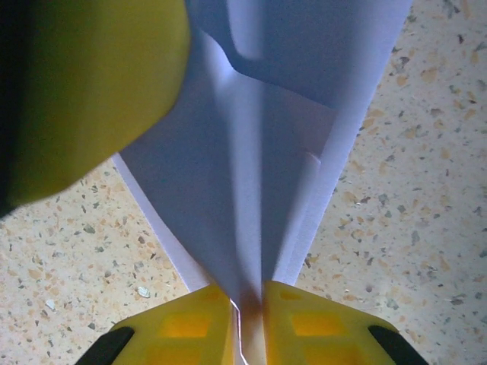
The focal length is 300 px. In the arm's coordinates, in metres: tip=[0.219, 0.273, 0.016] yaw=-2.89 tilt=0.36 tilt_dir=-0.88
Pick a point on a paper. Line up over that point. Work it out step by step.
Paper: pixel (232, 178)
Spot straight below the gripper: (249, 296)
Gap right in the picture ~ -0.005 m
Gap up in the picture ~ 0.036 m
Picture right, in the arm's axes = (cos(yaw), sin(yaw)) = (cos(-2.89), sin(-2.89)) = (-0.969, -0.249)
Picture up, in the arm's axes = (-sin(yaw), cos(yaw)) = (0.249, -0.969)
Move = gap right * picture right + gap up * picture up = -0.005 * (-0.969, -0.249) + 0.036 * (0.249, -0.969) = (0.014, -0.034) m
New position = tip + move = (0.219, 0.273) + (0.014, -0.034) = (0.233, 0.239) m
Distance to move = sqrt(0.014**2 + (-0.034)**2) = 0.037 m
Lined up already (within 0.02 m)? 0.037 >= 0.02, so no
